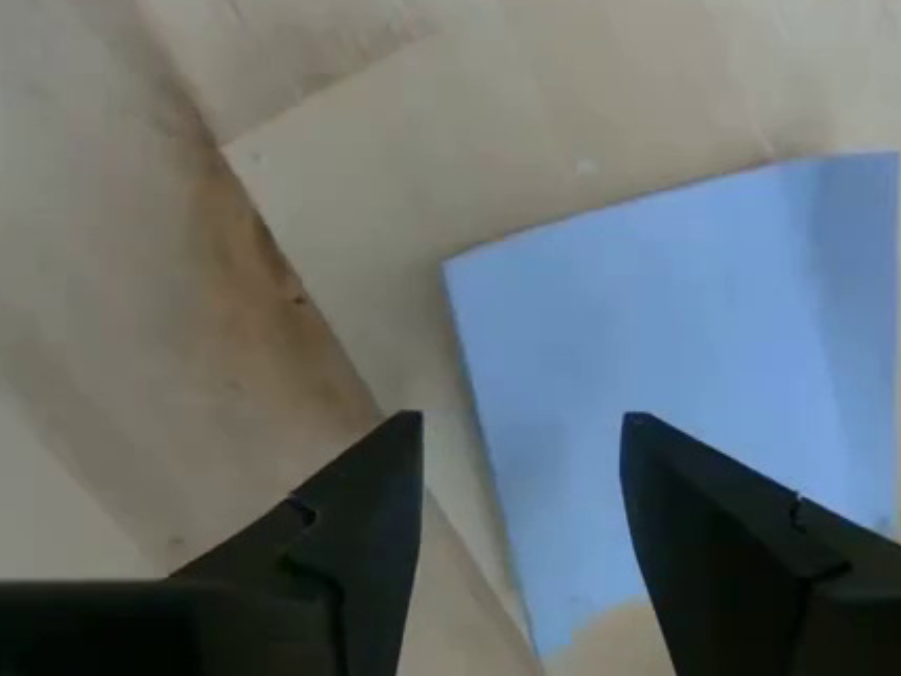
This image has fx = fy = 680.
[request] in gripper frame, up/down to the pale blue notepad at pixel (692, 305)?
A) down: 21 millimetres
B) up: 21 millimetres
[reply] B
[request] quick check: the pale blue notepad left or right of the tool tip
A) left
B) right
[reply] B
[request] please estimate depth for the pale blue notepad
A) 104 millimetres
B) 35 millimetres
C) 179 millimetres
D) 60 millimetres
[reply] A
